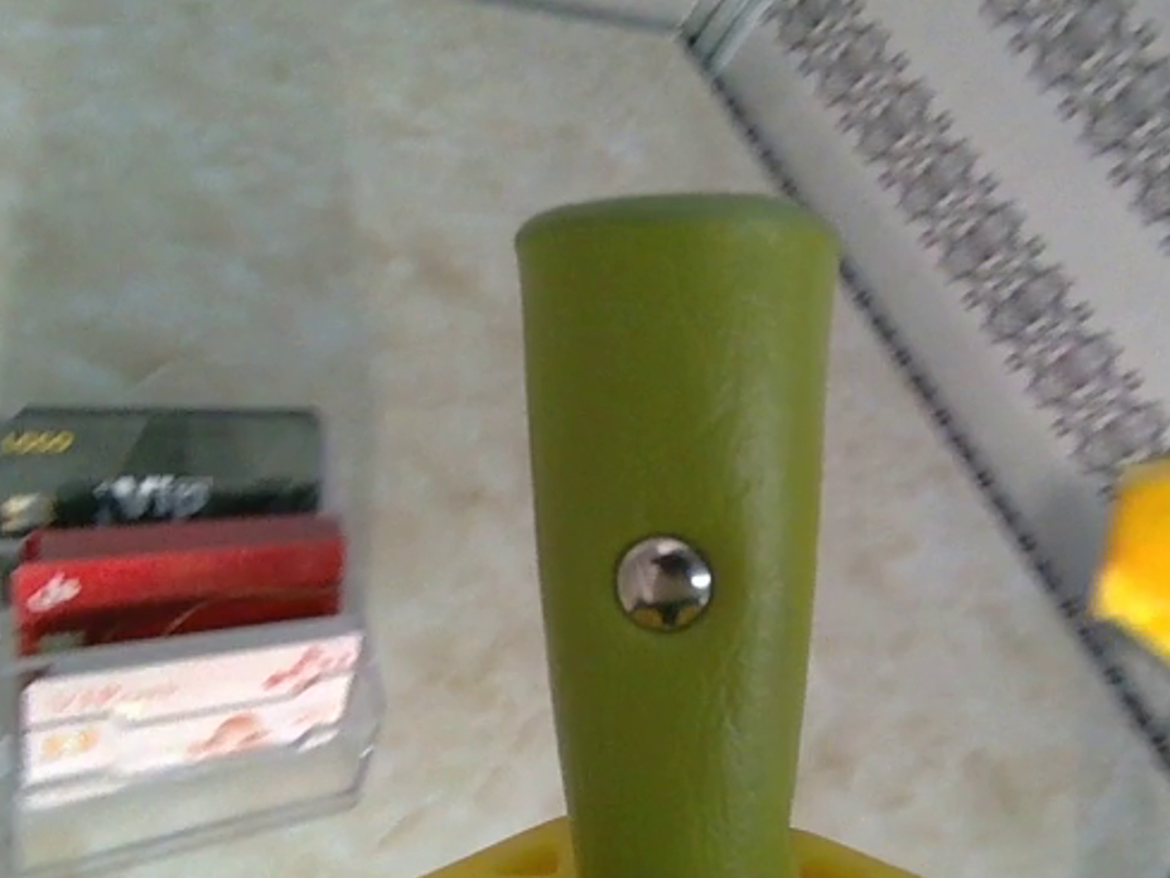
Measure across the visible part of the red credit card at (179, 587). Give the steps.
Physical size: about 3.3 cm
Edges: (171, 523), (185, 632)
Size in pixels = sqrt((185 - 171)^2 + (632 - 523)^2) = 110 px
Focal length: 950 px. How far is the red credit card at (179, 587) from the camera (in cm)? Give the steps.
Depth = focal length * physical size / size in pixels = 950 * 3.3 / 110 = 28.5 cm
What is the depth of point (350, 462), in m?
0.397
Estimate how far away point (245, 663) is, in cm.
28.1
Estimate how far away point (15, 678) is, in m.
0.248
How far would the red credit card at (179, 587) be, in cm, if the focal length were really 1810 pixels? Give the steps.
Depth = focal length * physical size / size in pixels = 1810 * 3.3 / 110 = 54.3 cm
